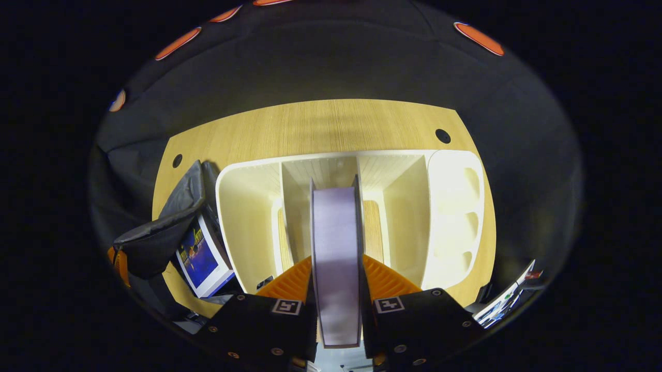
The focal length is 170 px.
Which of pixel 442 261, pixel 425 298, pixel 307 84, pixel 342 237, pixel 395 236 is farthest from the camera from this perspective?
pixel 307 84

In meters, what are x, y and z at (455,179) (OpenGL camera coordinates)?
(0.162, 0.017, -0.174)

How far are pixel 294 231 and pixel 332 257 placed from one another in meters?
0.081

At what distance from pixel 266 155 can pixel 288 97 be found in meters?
0.214

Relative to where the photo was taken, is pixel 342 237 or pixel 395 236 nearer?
pixel 342 237

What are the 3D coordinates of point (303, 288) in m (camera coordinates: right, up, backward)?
(-0.019, -0.073, -0.090)

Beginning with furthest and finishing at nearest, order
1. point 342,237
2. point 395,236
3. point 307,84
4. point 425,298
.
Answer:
point 307,84 → point 395,236 → point 342,237 → point 425,298

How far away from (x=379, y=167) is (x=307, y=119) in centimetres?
31.0

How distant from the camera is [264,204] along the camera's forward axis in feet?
1.012

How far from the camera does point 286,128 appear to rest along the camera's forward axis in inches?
15.87

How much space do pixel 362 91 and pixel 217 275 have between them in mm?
606

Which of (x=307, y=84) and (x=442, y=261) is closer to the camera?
(x=442, y=261)

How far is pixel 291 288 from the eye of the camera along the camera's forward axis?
0.292 ft

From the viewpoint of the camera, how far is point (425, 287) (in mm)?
162

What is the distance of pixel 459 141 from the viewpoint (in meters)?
0.393

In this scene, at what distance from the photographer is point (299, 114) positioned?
421mm

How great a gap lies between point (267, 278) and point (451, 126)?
70.1 cm

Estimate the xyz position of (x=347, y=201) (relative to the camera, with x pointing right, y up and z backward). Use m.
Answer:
(0.014, -0.012, -0.150)

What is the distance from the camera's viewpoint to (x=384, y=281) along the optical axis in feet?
0.307

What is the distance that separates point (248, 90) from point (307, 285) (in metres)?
0.487

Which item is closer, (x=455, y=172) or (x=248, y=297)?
(x=248, y=297)

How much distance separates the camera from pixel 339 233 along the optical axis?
0.453 ft

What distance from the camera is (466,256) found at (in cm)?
16.7
